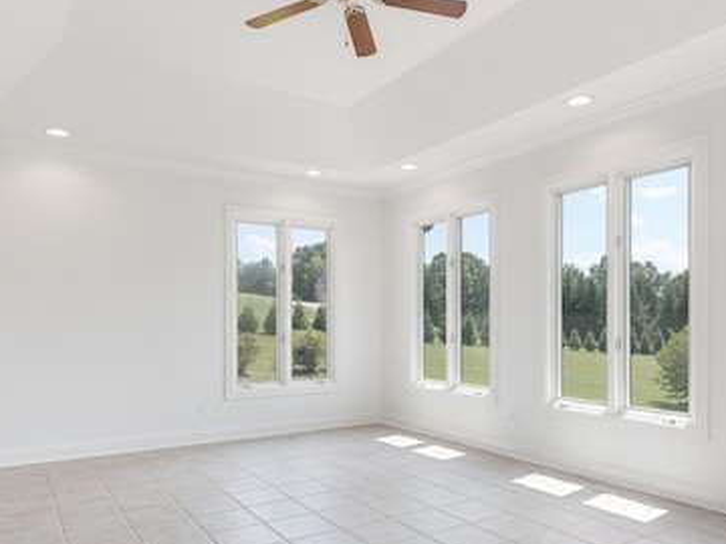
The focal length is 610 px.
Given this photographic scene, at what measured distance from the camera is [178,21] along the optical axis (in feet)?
12.9

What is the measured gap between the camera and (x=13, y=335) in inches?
205

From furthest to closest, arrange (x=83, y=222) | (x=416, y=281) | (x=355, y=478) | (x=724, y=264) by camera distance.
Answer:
(x=416, y=281) > (x=83, y=222) > (x=355, y=478) > (x=724, y=264)

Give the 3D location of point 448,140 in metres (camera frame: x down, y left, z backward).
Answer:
(-1.09, -0.72, -5.23)

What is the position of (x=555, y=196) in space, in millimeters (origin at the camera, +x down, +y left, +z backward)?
(-625, -1636, -5244)

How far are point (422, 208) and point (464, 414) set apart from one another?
2.26 metres

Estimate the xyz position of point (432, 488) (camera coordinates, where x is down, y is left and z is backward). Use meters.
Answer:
(1.61, -0.52, -4.39)

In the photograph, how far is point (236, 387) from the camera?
20.5 feet

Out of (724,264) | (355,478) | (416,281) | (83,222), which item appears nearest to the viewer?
(724,264)

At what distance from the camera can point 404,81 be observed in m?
4.87

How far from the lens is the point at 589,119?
15.6ft

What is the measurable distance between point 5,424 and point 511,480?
4.22 m

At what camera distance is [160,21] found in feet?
12.9

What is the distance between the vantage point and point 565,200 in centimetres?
523

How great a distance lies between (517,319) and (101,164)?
4049 mm

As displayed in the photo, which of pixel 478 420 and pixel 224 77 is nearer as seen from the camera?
pixel 224 77

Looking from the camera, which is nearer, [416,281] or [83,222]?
[83,222]

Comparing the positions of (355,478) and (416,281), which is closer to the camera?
(355,478)

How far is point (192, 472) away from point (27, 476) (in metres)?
1.27

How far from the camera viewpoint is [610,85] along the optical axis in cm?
411

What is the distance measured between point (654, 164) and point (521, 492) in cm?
255

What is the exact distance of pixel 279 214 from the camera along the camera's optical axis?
21.9 ft

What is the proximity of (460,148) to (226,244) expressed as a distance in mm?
2520
